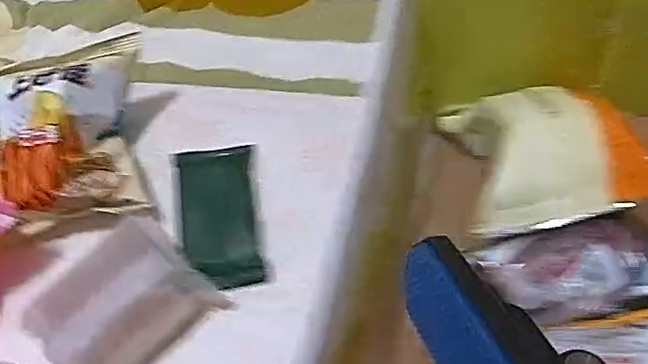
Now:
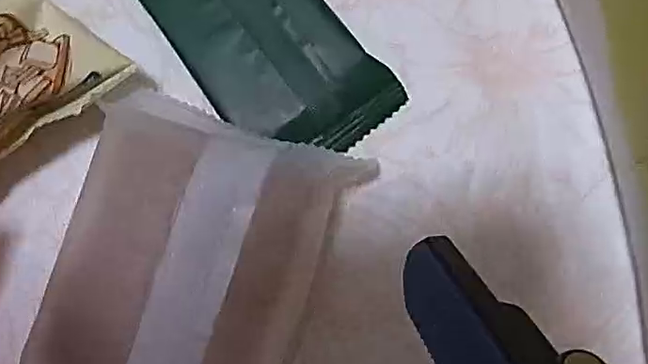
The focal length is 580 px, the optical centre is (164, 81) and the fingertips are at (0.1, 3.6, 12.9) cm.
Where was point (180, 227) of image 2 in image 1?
[118, 278]
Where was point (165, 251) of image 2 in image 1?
[107, 284]
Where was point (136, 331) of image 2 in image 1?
[74, 314]
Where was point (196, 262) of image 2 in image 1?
[115, 294]
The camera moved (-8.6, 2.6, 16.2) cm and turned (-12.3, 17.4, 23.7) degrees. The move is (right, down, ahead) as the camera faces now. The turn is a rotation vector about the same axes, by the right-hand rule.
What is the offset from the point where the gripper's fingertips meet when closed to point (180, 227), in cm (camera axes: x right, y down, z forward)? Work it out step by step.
In image 1: (118, 278)
Lens distortion: small
Corrected for the turn = (118, 278) rotated by (12.3, -17.4, -23.7) degrees = (3, 194)
Shift in x = 3 - 180 = -177 px
Pixels from centre = 3 - 164 = -161 px
Depth = (focal length · move right - pixels from centre · move ahead) / shift = (580 · (-8.6) - (-161) · 16.2) / (-177) = (-4988 - (-2608.2)) / (-177) = -2379.8 / (-177) = 13.4 cm
Right of the camera = (x - centre x) · depth / focal length = (180 - 164) · 13.4 / 580 = 0.4 cm
Down from the camera = (y - centre y) · depth / focal length = (227 - 81) · 13.4 / 580 = 3.4 cm
From the fingertips = (right, down, depth) - fingertips = (0.4, 3.4, 13.4) - (0.1, 3.6, 12.9) = (0.3, -0.2, 0.5) cm
Between the fingers? maybe
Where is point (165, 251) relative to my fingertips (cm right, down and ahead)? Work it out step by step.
In image 1: (107, 284)
Lens distortion: small
Corrected for the turn = (107, 284) rotated by (12.3, -17.4, -23.7) degrees = (-5, 204)
Shift in x = -5 - 165 = -170 px
Pixels from centre = -5 - 164 = -169 px
Depth = (focal length · move right - pixels from centre · move ahead) / shift = (580 · (-8.6) - (-169) · 16.2) / (-170) = (-4988 - (-2737.8)) / (-170) = -2250.2 / (-170) = 13.2 cm
Right of the camera = (x - centre x) · depth / focal length = (165 - 164) · 13.2 / 580 = 0.0 cm
Down from the camera = (y - centre y) · depth / focal length = (251 - 81) · 13.2 / 580 = 3.9 cm
From the fingertips = (right, down, depth) - fingertips = (0.0, 3.9, 13.2) - (0.1, 3.6, 12.9) = (-0.1, 0.3, 0.3) cm
Between the fingers? yes
